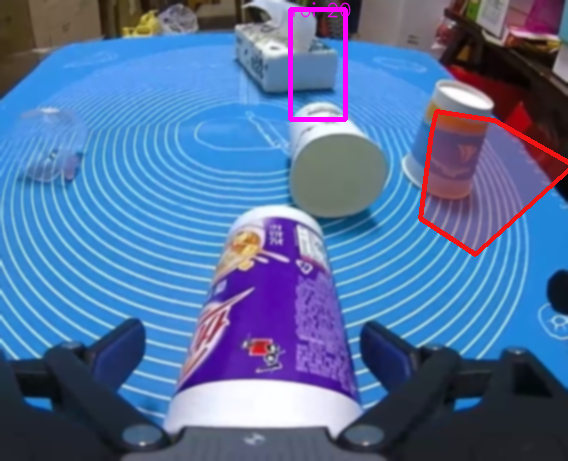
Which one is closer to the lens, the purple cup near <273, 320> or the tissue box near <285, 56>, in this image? the purple cup
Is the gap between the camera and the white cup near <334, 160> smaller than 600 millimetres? yes
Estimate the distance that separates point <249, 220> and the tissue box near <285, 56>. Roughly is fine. 272 millimetres
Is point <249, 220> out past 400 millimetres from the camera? no
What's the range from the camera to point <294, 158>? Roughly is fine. 241 millimetres
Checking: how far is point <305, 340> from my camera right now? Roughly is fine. 112 millimetres
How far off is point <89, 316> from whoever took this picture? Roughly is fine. 193 millimetres
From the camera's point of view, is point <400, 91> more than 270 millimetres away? yes
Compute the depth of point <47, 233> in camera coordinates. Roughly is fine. 234 millimetres
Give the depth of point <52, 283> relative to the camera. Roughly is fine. 205 millimetres
